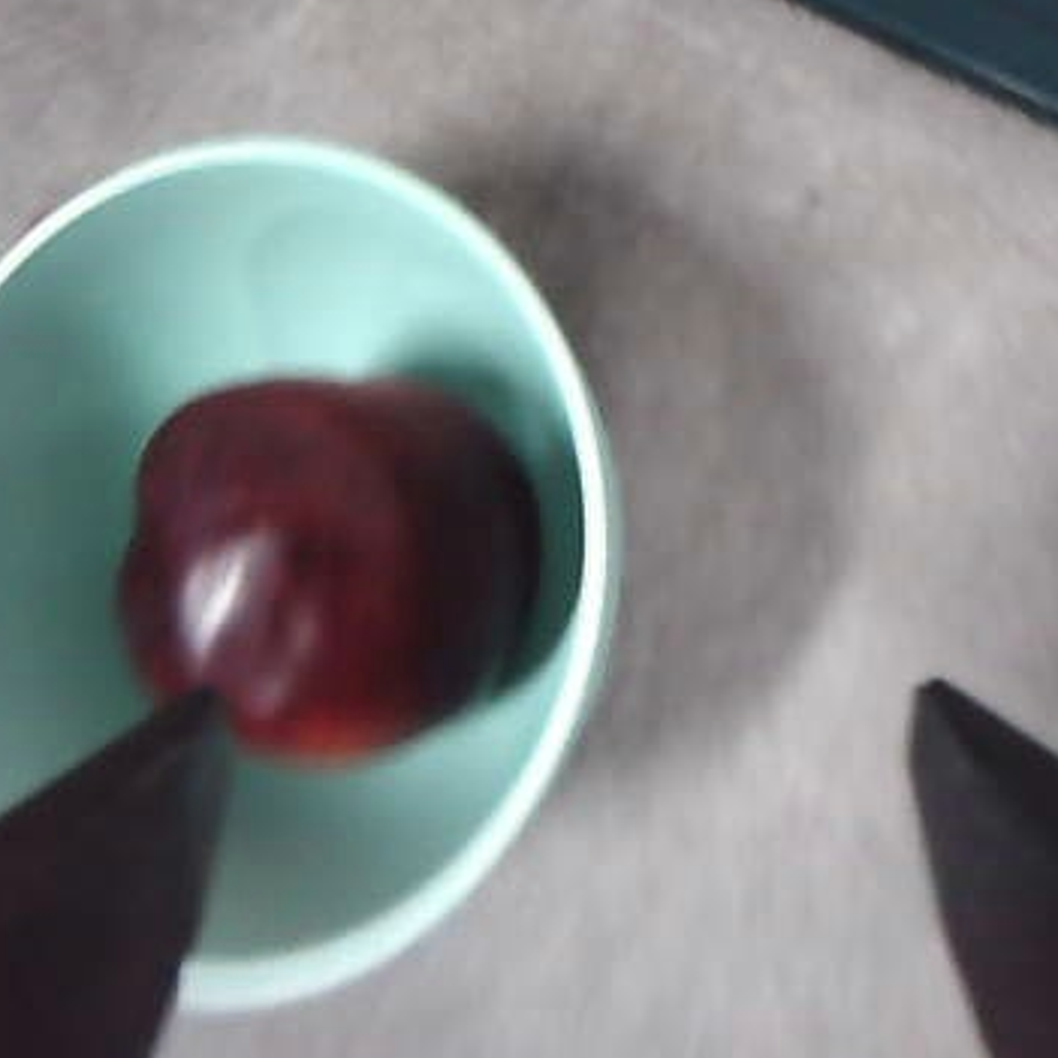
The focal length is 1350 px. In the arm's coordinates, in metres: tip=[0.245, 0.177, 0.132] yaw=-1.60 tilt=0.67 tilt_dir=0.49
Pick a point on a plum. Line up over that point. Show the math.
Plum: pixel (333, 565)
Where the gripper would land: (807, 710)
Gap right in the image ≈ -0.056 m
Gap up in the image ≈ 0.020 m
Image right, in the arm's axes = (cos(yaw), sin(yaw)) = (cos(-1.60), sin(-1.60)) = (-0.029, -1.000)
Image up, in the arm's axes = (-sin(yaw), cos(yaw)) = (1.000, -0.029)
Move = gap right × image right + gap up × image up = -0.056 × (-0.029, -1.000) + 0.020 × (1.000, -0.029) = (0.022, 0.055) m
Goal = tip + move = (0.245, 0.177) + (0.022, 0.055) = (0.267, 0.232) m
Length of the move = √(0.022² + 0.055²) = 0.059 m
Already lined up (within 0.02 m)? 0.059 ≥ 0.02, so no
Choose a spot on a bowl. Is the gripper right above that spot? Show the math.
Bowl: pixel (31, 378)
Where the gripper would land: (807, 710)
Gap right in the image ≈ -0.121 m
Gap up in the image ≈ 0.054 m
Image right, in the arm's axes = (cos(yaw), sin(yaw)) = (cos(-1.60), sin(-1.60)) = (-0.029, -1.000)
Image up, in the arm's axes = (-sin(yaw), cos(yaw)) = (1.000, -0.029)
Move = gap right × image right + gap up × image up = -0.121 × (-0.029, -1.000) + 0.054 × (1.000, -0.029) = (0.058, 0.119) m
Goal = tip + move = (0.245, 0.177) + (0.058, 0.119) = (0.303, 0.296) m
Length of the move = √(0.058² + 0.119²) = 0.132 m
Lined up (within 0.02 m)? 0.132 ≥ 0.02, so no
